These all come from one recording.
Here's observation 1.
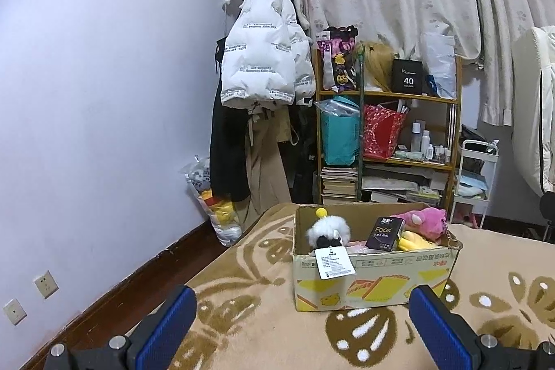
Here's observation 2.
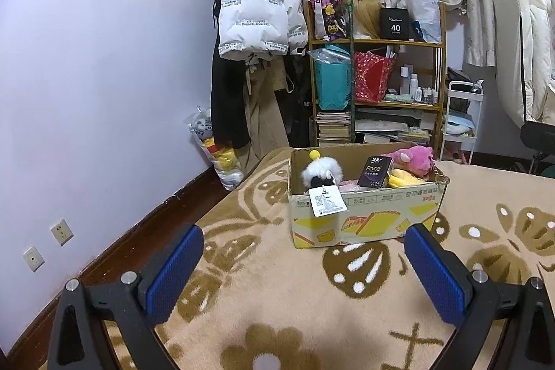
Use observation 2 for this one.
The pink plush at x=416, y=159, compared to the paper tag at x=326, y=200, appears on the right side in the image.
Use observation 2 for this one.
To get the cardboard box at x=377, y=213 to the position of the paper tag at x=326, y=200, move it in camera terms 3.2 in to the left, 1.1 in up and 1.3 in back.
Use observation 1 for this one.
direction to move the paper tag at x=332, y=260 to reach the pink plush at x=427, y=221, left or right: right
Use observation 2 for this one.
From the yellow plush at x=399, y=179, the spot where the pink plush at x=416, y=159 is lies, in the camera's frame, 1.1 in to the right, 1.2 in up and 0.1 in back.
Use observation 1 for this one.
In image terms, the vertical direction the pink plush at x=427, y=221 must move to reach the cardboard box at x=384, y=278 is down.
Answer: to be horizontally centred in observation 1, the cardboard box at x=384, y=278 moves left.
